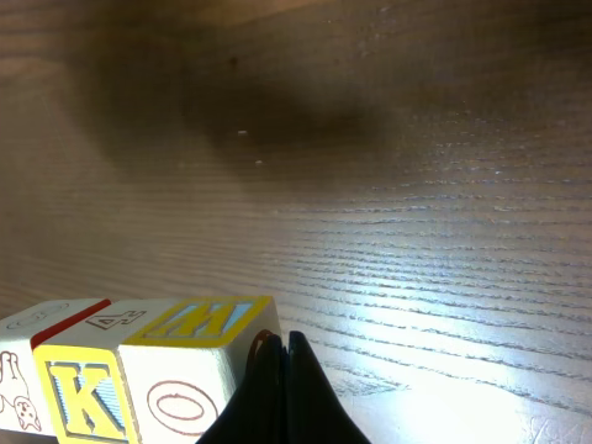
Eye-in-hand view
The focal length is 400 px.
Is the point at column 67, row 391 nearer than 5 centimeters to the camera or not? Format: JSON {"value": false}
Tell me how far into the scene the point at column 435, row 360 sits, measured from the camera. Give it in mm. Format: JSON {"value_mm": 183}
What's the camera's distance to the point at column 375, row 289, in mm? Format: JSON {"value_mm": 189}
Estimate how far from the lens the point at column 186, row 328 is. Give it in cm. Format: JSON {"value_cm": 9.4}
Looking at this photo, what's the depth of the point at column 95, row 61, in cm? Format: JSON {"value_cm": 23.7}
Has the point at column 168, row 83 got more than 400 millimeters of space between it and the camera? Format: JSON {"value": false}
